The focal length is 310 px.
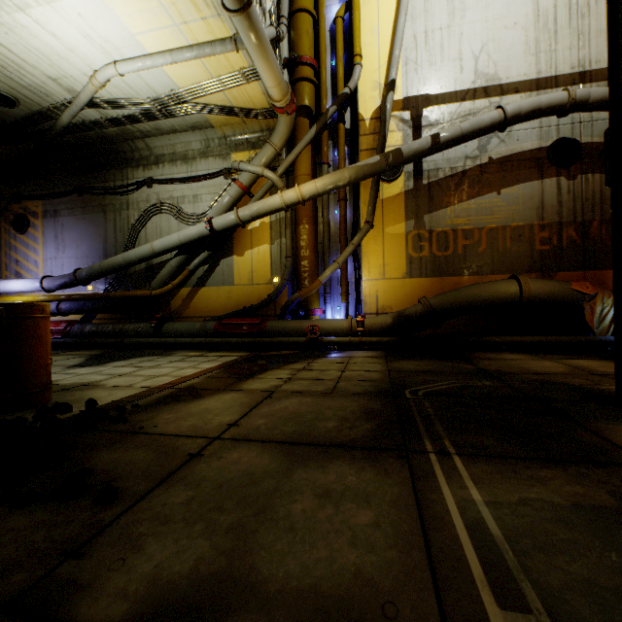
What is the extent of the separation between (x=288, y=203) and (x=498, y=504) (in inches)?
339

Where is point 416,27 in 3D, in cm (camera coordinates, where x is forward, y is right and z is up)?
(936, 317, 853)

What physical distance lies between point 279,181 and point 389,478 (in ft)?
30.7

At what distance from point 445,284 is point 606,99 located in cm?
551

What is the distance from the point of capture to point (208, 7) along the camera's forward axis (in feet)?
20.4

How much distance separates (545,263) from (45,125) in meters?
15.8

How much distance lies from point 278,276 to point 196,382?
6057 mm

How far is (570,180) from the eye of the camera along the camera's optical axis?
337 inches

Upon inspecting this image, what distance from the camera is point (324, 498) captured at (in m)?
1.71

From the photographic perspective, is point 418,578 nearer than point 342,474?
Yes

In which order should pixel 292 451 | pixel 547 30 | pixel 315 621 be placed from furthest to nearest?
pixel 547 30 > pixel 292 451 > pixel 315 621

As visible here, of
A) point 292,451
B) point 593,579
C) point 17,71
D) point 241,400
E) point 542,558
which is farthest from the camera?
point 17,71

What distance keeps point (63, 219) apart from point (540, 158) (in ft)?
53.6

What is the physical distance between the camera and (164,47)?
7133 mm

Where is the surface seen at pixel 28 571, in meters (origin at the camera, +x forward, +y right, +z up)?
(1.25, -1.14, -1.05)

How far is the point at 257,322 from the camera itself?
912 centimetres

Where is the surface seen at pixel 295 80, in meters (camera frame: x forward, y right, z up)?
(9.80, -0.47, 7.27)

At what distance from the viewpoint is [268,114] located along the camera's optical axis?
949 centimetres

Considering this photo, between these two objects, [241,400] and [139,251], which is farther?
[139,251]

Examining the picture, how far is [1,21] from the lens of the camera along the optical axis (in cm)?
644

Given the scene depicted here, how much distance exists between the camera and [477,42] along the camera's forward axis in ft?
29.6

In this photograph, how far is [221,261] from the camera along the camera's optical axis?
35.0ft

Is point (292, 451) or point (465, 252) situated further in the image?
point (465, 252)
